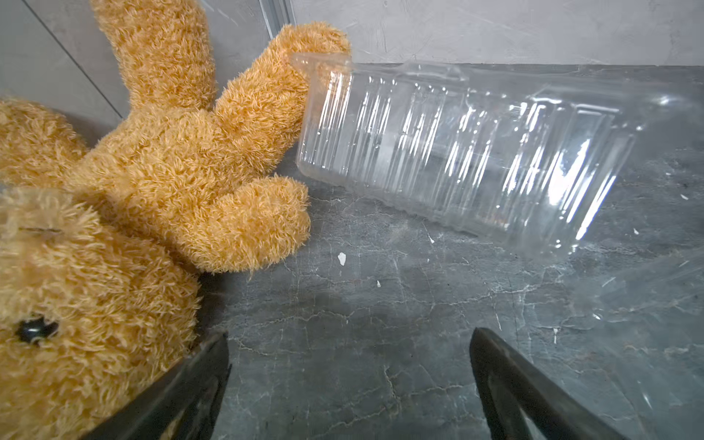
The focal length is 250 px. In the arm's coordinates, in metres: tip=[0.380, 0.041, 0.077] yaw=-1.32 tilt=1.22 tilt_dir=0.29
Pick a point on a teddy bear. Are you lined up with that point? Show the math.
Teddy bear: at (155, 208)
Spot straight below the gripper: (362, 384)
Offset right in the image ≈ -0.116 m
Offset up in the image ≈ 0.073 m
Image right, in the arm's axes = (cos(yaw), sin(yaw)) = (cos(-1.32), sin(-1.32)) = (0.248, -0.969)
Image up, in the arm's axes = (-sin(yaw), cos(yaw)) = (0.969, 0.248)
Move = offset right * image right + offset up * image up = -0.116 * (0.248, -0.969) + 0.073 * (0.969, 0.248) = (0.042, 0.131) m
New position = tip + move = (0.380, 0.041) + (0.042, 0.131) = (0.422, 0.172) m
Length of the move = sqrt(0.042^2 + 0.131^2) = 0.138 m
Lined up (within 0.02 m)? 0.138 >= 0.02, so no
